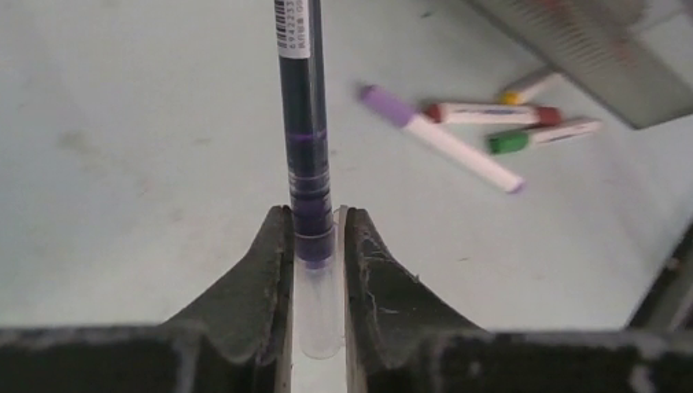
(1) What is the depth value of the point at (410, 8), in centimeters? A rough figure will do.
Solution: I'd estimate 37 cm.
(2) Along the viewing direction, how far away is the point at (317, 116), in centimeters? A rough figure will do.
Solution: Approximately 13 cm.
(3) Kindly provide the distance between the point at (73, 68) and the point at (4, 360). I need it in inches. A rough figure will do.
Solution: About 10 in, straight-line.
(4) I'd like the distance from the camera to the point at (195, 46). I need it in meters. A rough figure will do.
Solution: 0.28 m from the camera.
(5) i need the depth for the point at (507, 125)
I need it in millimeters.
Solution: It's roughly 394 mm from the lens.
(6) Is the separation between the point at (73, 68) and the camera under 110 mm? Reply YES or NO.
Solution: NO
